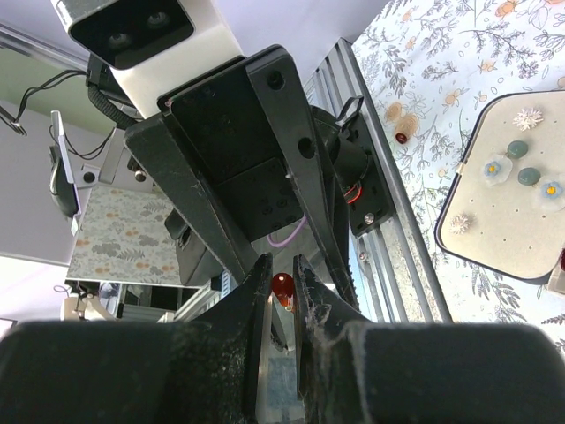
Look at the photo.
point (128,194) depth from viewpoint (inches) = 93.7
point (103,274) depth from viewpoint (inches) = 77.7
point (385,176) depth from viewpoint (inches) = 18.2
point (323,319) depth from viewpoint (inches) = 3.1
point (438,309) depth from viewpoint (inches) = 13.9
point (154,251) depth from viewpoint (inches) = 85.7
